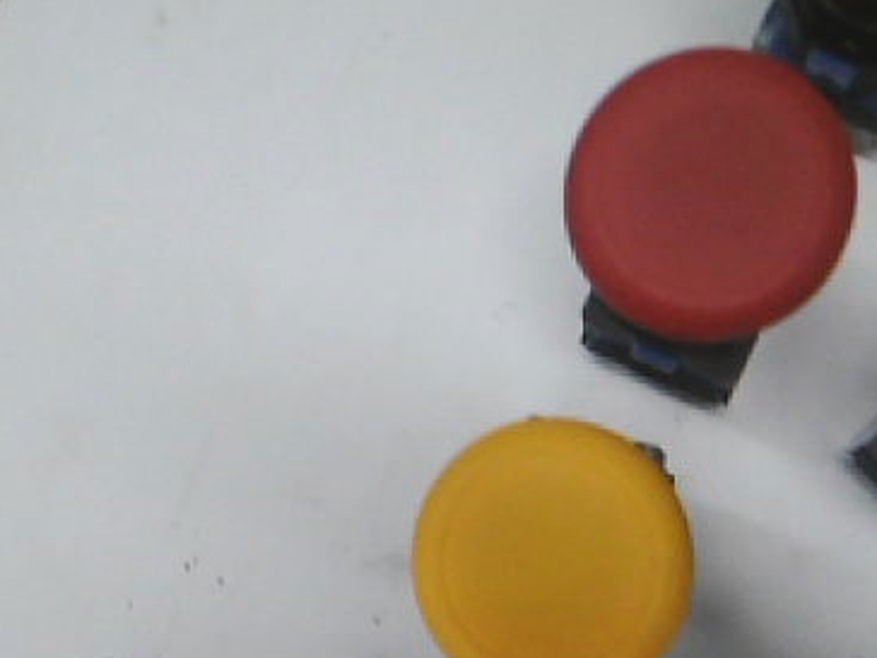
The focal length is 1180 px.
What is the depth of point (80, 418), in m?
0.248
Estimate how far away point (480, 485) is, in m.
0.160
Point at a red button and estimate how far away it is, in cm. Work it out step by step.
Position in the image: (711, 165)
Endpoints: (710, 49), (710, 341)
Size in the image = 341 - 49 = 292 px
Real size ≈ 3.9 cm
Distance = focal length · real size / size in the image = 1180 · 3.9 / 292 = 15.8 cm
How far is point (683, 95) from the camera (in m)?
0.158
